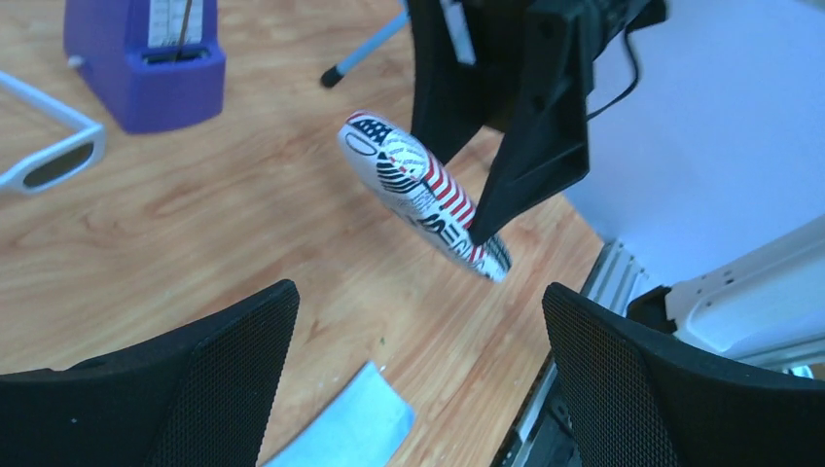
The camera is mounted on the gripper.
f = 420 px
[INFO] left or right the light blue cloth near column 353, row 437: Left.
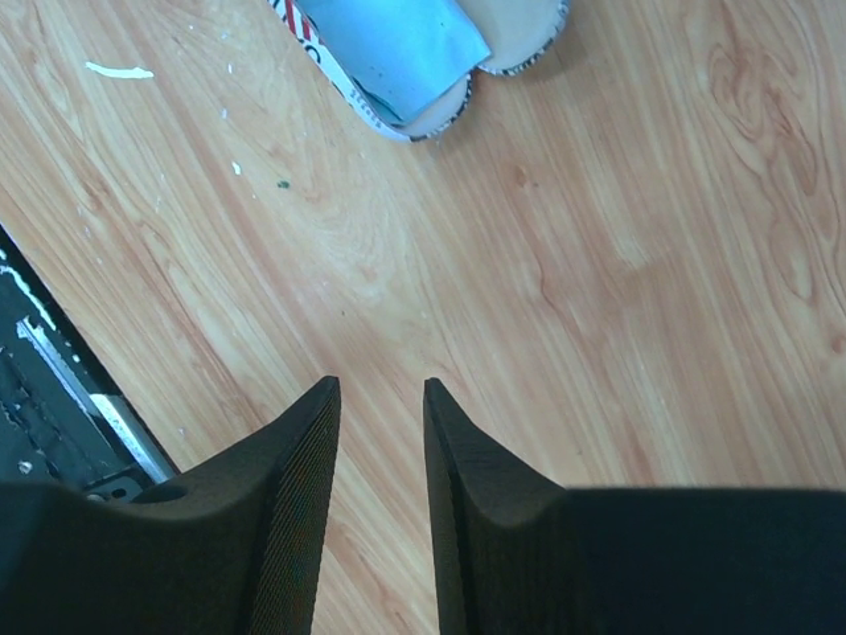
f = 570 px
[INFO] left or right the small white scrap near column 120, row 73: Left.
